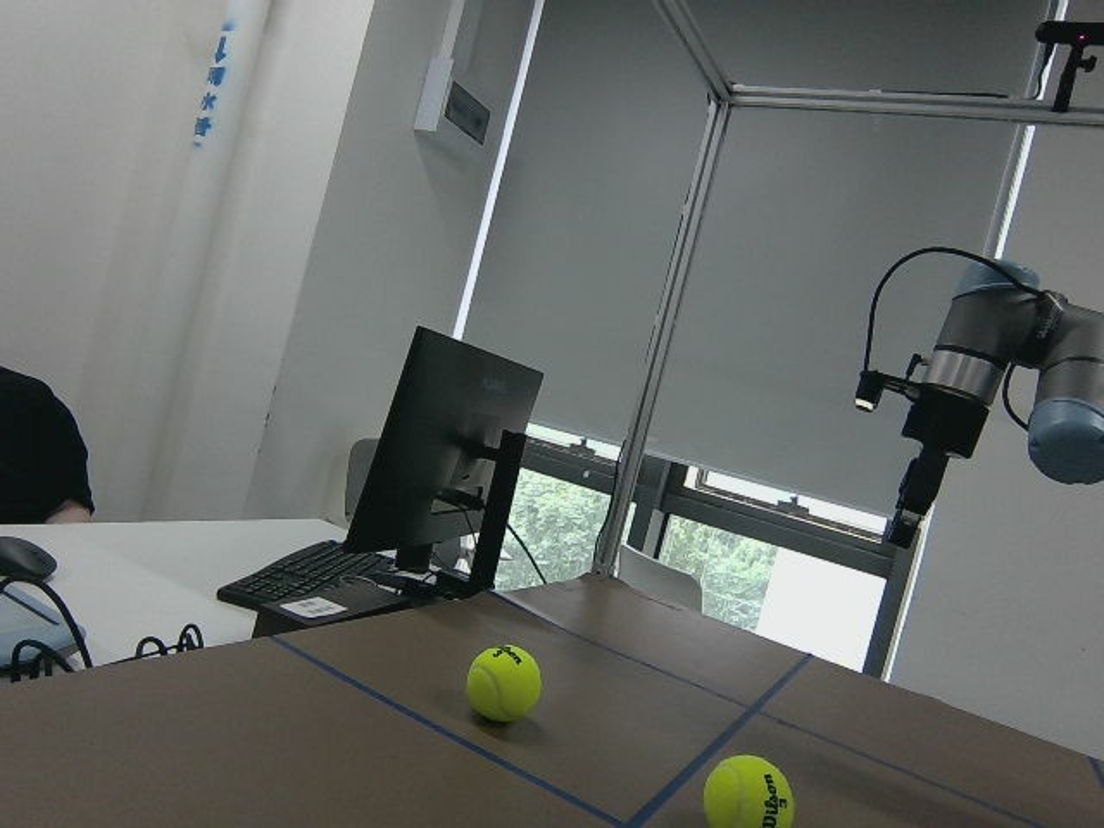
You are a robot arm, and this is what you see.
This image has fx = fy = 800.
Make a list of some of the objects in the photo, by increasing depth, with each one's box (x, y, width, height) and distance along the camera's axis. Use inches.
- yellow tennis ball: [704, 756, 91, 72], 23.7 in
- yellow tennis ball: [467, 645, 75, 78], 28.0 in
- black computer mouse: [0, 536, 57, 42], 41.0 in
- black computer monitor: [345, 326, 198, 266], 48.7 in
- black keyboard: [217, 540, 194, 71], 54.0 in
- gray chair: [618, 545, 84, 67], 87.0 in

